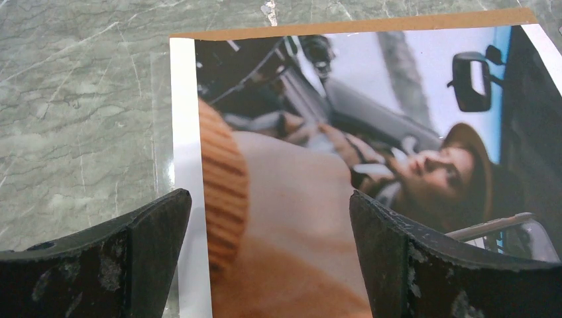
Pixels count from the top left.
Question: Is point <476, 183> less than 10 centimetres from the camera? Return a boolean.
Answer: False

Question: Range to point <207, 95>? Give it in cm. Round it. Digits only.
Answer: 19

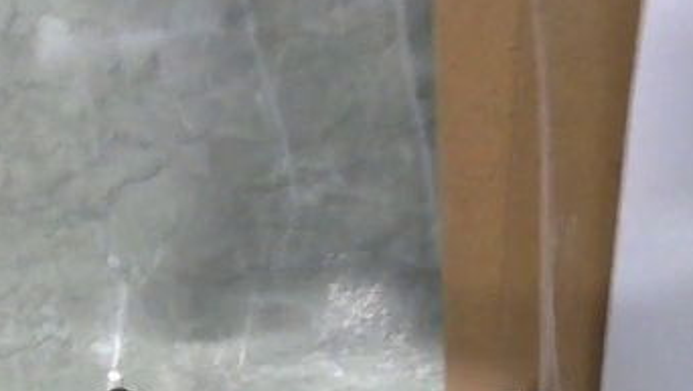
Question: Is point <347, 106> less than 7.5 centimetres from the camera? Return a boolean.
Answer: False

Question: Range to point <434, 100>? Give it in cm. Round it. Digits only.
Answer: 14

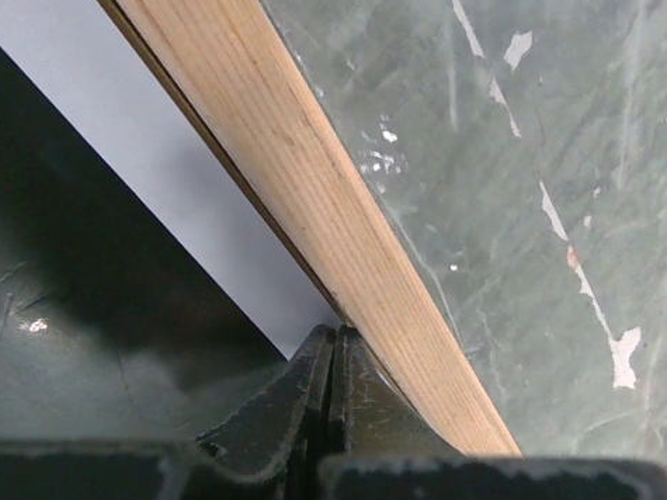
Question: Is point <603, 49> less than 30 centimetres from the camera? Return a boolean.
Answer: True

Question: Range to point <100, 275>? Give it in cm. Round it. Digits only.
Answer: 12

